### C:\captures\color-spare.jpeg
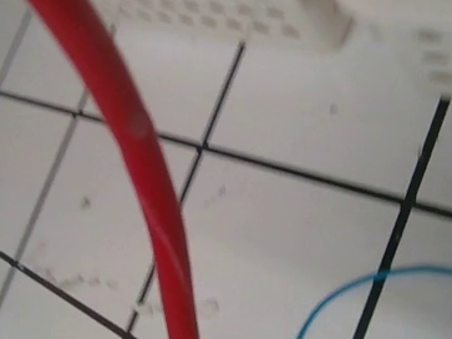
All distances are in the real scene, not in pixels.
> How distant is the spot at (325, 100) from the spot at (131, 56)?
12.7 centimeters
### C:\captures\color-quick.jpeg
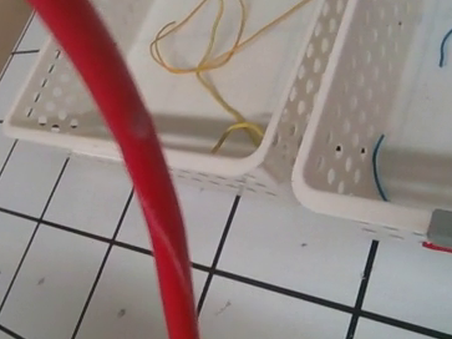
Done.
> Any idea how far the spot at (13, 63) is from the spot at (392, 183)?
50.3 centimeters
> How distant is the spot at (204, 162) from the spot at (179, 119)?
14.5 centimeters
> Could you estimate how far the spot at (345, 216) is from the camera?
22.2 centimeters
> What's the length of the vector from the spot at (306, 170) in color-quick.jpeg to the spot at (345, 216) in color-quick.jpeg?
3.2 centimeters
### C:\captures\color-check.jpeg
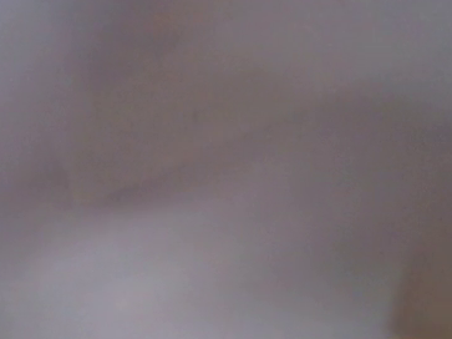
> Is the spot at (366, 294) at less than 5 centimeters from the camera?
Nope
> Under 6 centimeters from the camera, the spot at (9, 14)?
Nope
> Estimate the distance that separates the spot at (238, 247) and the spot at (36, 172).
5.7 centimeters
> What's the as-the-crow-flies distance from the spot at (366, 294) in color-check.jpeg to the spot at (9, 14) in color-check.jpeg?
11.3 centimeters
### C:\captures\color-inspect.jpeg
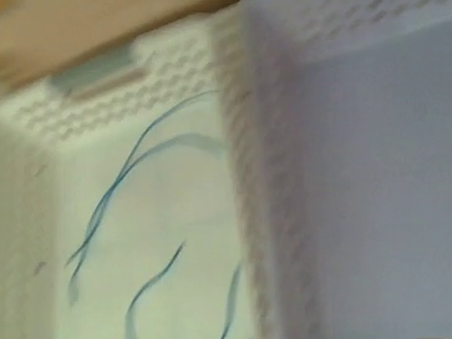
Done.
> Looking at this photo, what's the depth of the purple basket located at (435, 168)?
33.2 centimeters
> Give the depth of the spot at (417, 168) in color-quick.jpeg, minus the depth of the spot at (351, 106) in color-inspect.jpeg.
-7.0 centimeters
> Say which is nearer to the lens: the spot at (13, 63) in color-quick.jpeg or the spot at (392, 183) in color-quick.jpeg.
The spot at (392, 183) in color-quick.jpeg
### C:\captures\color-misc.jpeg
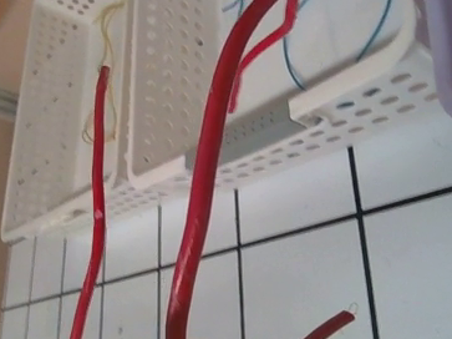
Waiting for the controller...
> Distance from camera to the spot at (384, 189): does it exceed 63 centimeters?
Nope
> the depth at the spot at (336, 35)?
33.5 centimeters
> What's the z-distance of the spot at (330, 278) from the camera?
29.6 centimeters
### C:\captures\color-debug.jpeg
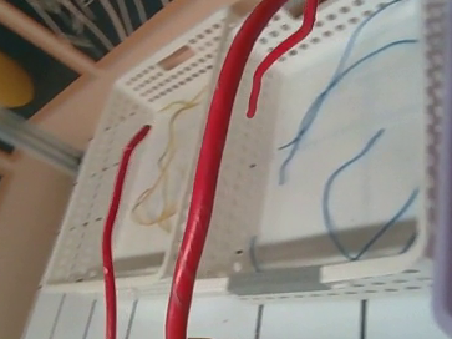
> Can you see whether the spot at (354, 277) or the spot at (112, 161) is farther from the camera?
The spot at (112, 161)
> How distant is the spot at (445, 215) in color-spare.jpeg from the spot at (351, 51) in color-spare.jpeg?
8.2 centimeters
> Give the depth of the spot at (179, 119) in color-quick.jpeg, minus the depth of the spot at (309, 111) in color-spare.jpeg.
18.7 centimeters
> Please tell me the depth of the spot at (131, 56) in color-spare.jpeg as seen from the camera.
29.2 centimeters
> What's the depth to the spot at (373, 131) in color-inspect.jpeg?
35.6 centimeters
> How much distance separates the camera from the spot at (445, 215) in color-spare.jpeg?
18.6 centimeters
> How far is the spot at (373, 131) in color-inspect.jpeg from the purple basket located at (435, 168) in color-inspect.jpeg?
4.8 centimeters
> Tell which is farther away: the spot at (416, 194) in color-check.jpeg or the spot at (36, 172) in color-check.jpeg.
The spot at (36, 172) in color-check.jpeg
